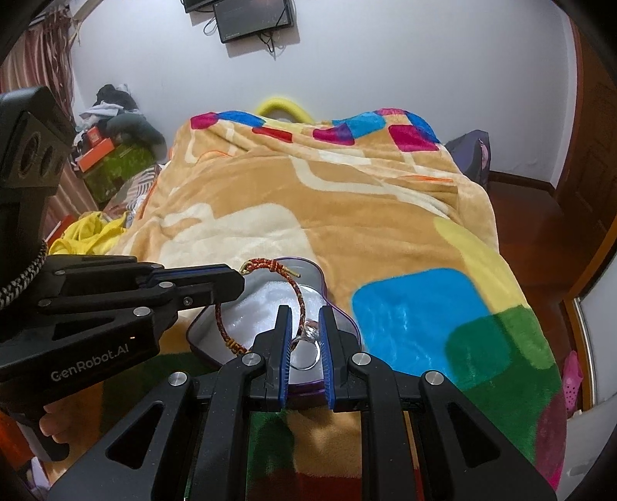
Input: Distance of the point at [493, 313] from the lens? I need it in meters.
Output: Approximately 0.136 metres.
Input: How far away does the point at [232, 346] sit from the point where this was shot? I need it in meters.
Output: Approximately 0.124 metres.
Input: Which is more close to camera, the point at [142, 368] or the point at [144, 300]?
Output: The point at [144, 300].
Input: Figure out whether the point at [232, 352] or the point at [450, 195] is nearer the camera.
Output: The point at [232, 352].
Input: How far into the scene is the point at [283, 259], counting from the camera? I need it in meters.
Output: Approximately 0.177 metres.
